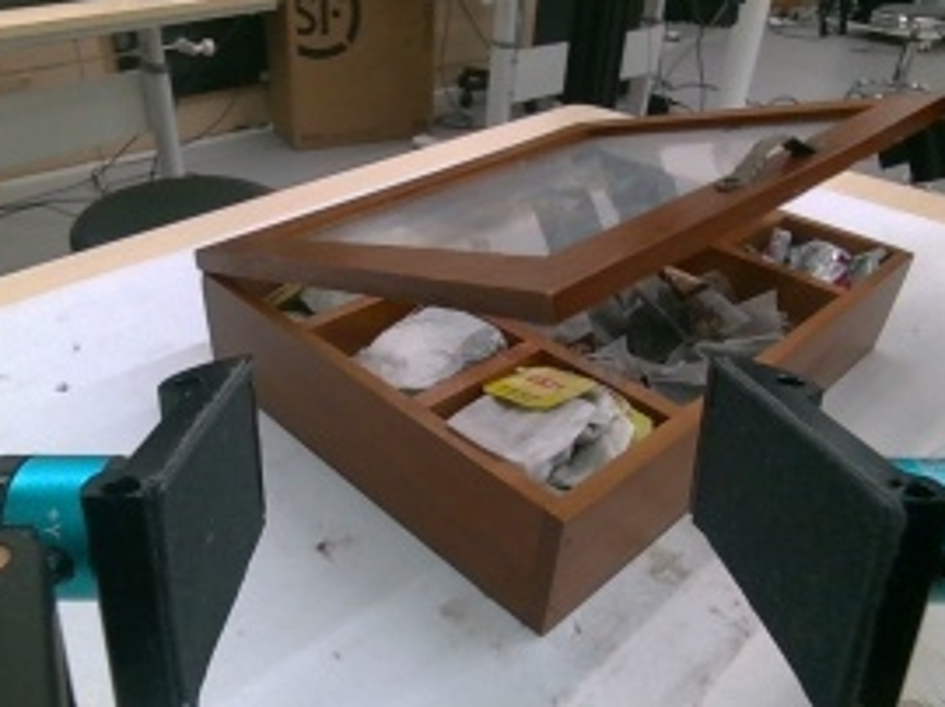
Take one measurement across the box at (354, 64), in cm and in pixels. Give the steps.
True size ≈ 58.2 cm
Opposite edges: (271, 64), (432, 64)
Size in the image = 432 - 271 = 161 px
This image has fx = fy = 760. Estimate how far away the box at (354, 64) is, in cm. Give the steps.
Distance from the camera = focal length × true size / size in the image = 760 × 58.2 / 161 = 274.7 cm
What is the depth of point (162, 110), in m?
1.834
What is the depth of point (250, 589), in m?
0.246
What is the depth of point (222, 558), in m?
0.090
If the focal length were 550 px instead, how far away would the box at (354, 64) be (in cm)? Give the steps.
Distance from the camera = focal length × true size / size in the image = 550 × 58.2 / 161 = 198.8 cm
